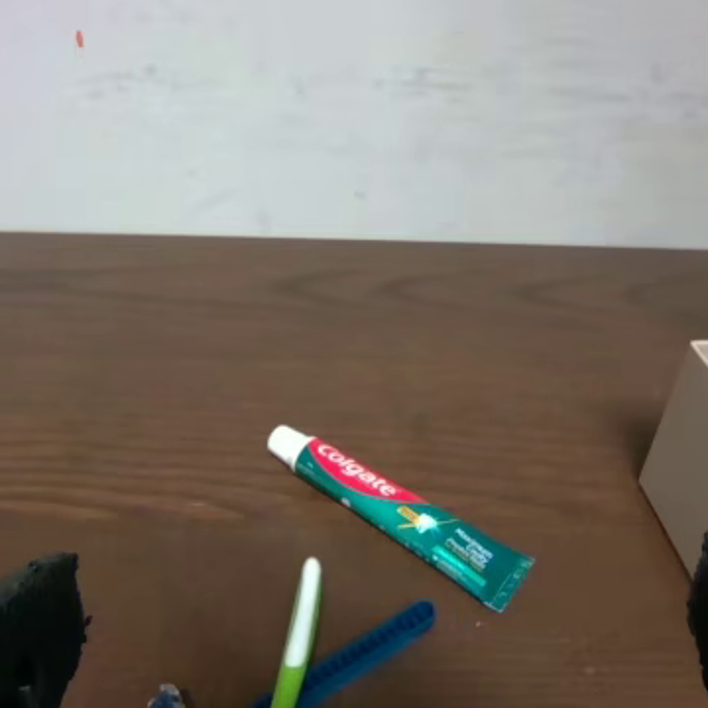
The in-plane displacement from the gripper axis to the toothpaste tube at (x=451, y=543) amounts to 0.036 meters to the right and 0.133 meters down.
